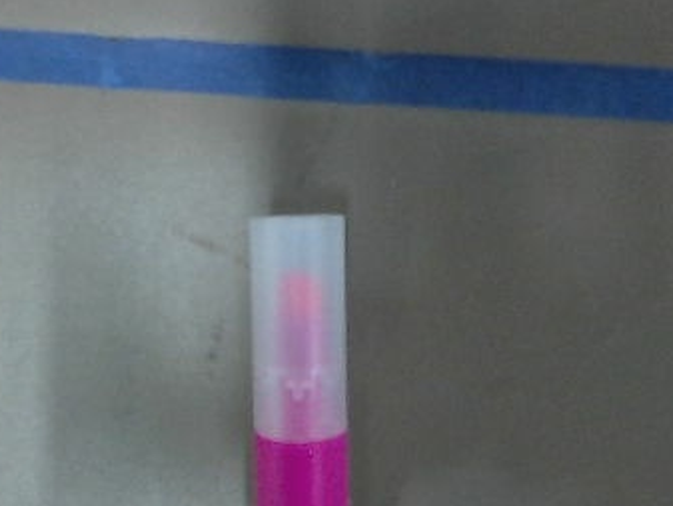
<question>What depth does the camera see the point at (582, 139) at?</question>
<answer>I'd estimate 18.5 cm.</answer>
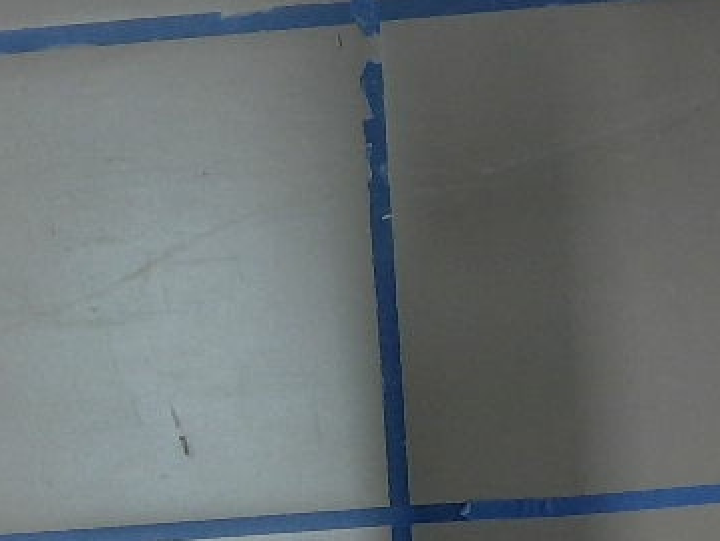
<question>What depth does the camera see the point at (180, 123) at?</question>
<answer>I'd estimate 42.2 cm.</answer>
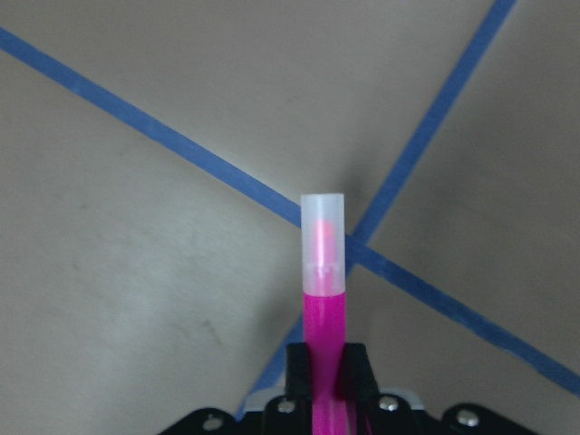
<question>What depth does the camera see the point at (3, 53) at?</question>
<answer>I'd estimate 21.9 cm.</answer>
